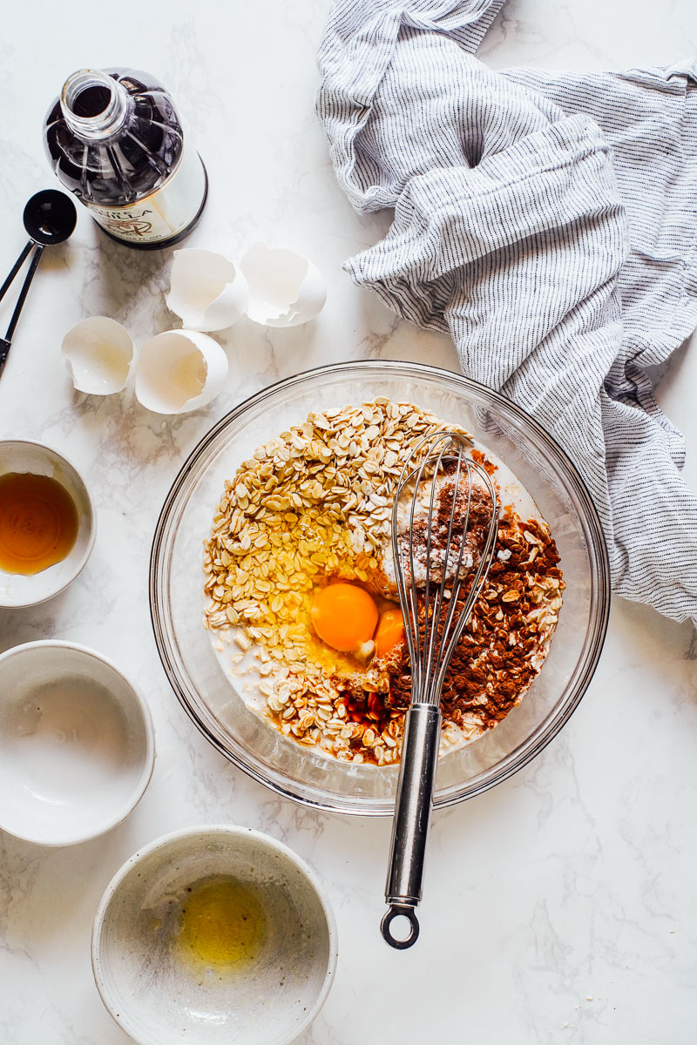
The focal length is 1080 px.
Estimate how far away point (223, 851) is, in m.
0.529
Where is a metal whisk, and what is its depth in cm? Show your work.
Position in the image: (430, 628)
Endpoints: (397, 946), (451, 432)
Size in the image = sqrt((451 - 397)**2 + (946 - 432)**2) = 517 px
Physical size ~ 24.9 cm
Distance = focal length * physical size / size in the image = 1080 * 24.9 / 517 = 52.0 cm
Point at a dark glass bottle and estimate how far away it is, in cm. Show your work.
Position in the image: (125, 157)
Endpoints: (73, 73), (179, 239)
Size in the image = sqrt((179 - 73)**2 + (239 - 73)**2) = 197 px
Physical size ~ 9.1 cm
Distance = focal length * physical size / size in the image = 1080 * 9.1 / 197 = 49.9 cm
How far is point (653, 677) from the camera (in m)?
0.556
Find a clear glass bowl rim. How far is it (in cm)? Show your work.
Position in the image: (570, 479)
Endpoints: (156, 529), (607, 613)
Size in the image = sqrt((607 - 156)**2 + (613 - 529)**2) = 459 px
Physical size ~ 22.6 cm
Distance = focal length * physical size / size in the image = 1080 * 22.6 / 459 = 53.2 cm
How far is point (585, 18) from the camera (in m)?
0.563
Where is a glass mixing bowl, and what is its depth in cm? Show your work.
Position in the image: (219, 690)
Endpoints: (153, 623), (602, 545)
Size in the image = sqrt((602 - 153)**2 + (623 - 545)**2) = 456 px
Physical size ~ 22.9 cm
Distance = focal length * physical size / size in the image = 1080 * 22.9 / 456 = 54.2 cm
